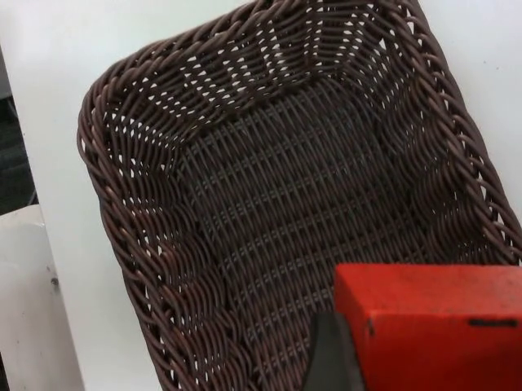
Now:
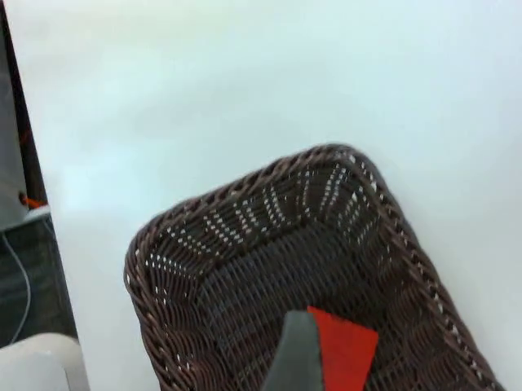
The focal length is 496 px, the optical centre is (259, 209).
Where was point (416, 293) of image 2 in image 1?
[453, 171]
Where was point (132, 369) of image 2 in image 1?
[102, 250]
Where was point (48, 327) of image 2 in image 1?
hidden
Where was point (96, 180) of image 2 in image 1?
[55, 19]
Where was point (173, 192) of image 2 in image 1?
[150, 37]
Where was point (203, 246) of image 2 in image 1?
[183, 106]
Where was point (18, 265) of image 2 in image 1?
hidden
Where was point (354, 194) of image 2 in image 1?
[382, 40]
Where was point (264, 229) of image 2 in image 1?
[262, 87]
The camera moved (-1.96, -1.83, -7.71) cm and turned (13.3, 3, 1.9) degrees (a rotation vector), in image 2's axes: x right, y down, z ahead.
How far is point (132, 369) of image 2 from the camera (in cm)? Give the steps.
Same point in image 1: (102, 250)
Lens distortion: small
Corrected for the turn = (102, 250) rotated by (-13.3, -3, -1.9) degrees = (68, 379)
Shift in x = 68 − 132 = -64 px
Pixels from centre = 68 − 259 = -191 px
Depth = (focal length × move right − pixels from centre × move ahead) / shift = (496 × (-1.96) − (-191) × (-7.71)) / (-64) = (-972.16 − 1472.61) / (-64) = -2444.77 / (-64) = 38.2 cm
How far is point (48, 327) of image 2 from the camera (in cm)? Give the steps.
Same point in image 1: hidden, so can't triangulate
Estimated depth ≈ 122.6 cm
